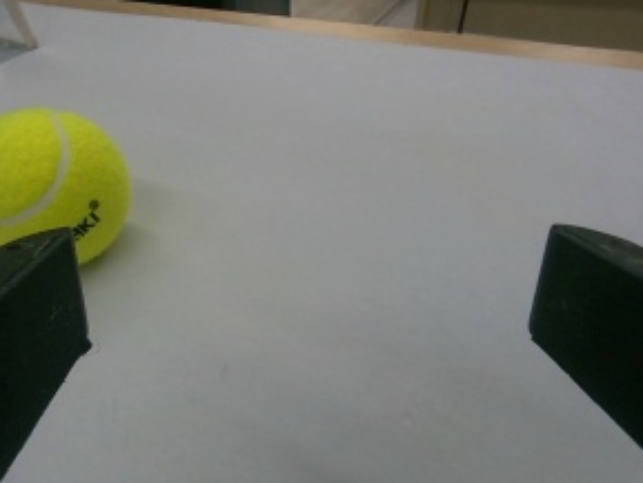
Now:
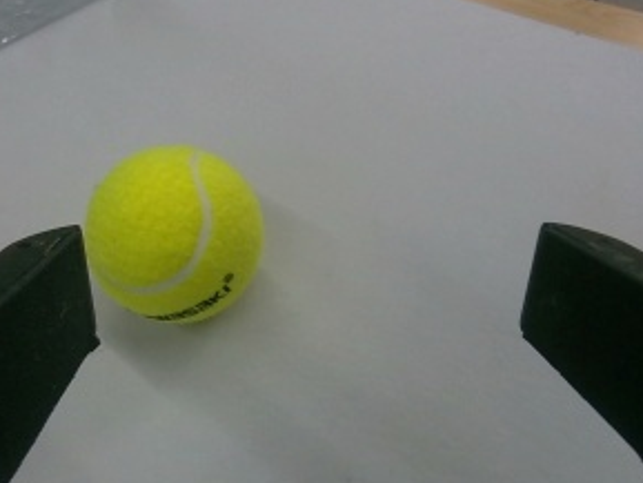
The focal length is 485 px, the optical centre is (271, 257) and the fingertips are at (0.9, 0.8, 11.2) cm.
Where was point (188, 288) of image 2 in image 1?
[53, 211]
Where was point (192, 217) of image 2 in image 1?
[51, 147]
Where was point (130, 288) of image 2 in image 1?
out of view
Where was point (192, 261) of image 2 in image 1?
[54, 185]
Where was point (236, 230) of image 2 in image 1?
[96, 161]
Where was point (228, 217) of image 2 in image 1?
[86, 149]
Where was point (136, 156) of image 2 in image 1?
[3, 117]
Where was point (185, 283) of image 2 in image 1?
[50, 207]
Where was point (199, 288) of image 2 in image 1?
[65, 212]
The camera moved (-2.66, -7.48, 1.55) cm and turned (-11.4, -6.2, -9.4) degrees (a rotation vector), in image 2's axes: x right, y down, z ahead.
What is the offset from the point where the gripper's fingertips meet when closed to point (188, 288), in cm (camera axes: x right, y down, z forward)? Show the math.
In image 1: (53, 211)
Lens distortion: small
With the camera's turn undone = (53, 211) rotated by (11.4, 6.2, 9.4) degrees = (123, 83)
Shift in y = 83 − 288 = -205 px
Pixels from centre = 83 − 257 = -174 px
Depth = (focal length × move down − pixels from centre × move ahead) ÷ shift = (485 × (-7.48) − (-174) × 1.55) ÷ (-205) = (-3627.8 − (-269.7)) ÷ (-205) = -3358.1 ÷ (-205) = 16.4 cm
Right of the camera = (x − centre x) × depth ÷ focal length = (188 − 271) × 16.4 ÷ 485 = -2.8 cm
Down from the camera = (y − centre y) × depth ÷ focal length = (288 − 257) × 16.4 ÷ 485 = 1.0 cm
From the fingertips = (right, down, depth) − fingertips = (-2.8, 1.0, 16.4) − (0.9, 0.8, 11.2) = (-3.7, 0.2, 5.2) cm
Is that point where the fingertips would close? no
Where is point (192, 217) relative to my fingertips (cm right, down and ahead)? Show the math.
In image 1: (51, 147)
Lens distortion: small
With the camera's turn undone = (51, 147) rotated by (11.4, 6.2, 9.4) degrees = (127, 14)
Shift in y = 14 − 217 = -203 px
Pixels from centre = 14 − 257 = -243 px
Depth = (focal length × move down − pixels from centre × move ahead) ÷ shift = (485 × (-7.48) − (-243) × 1.55) ÷ (-203) = (-3627.8 − (-376.65)) ÷ (-203) = -3251.15 ÷ (-203) = 16.0 cm
Right of the camera = (x − centre x) × depth ÷ focal length = (192 − 271) × 16.0 ÷ 485 = -2.6 cm
Down from the camera = (y − centre y) × depth ÷ focal length = (217 − 257) × 16.0 ÷ 485 = -1.3 cm
From the fingertips = (right, down, depth) − fingertips = (-2.6, -1.3, 16.0) − (0.9, 0.8, 11.2) = (-3.5, -2.1, 4.8) cm
Is that point where the fingertips would close? no
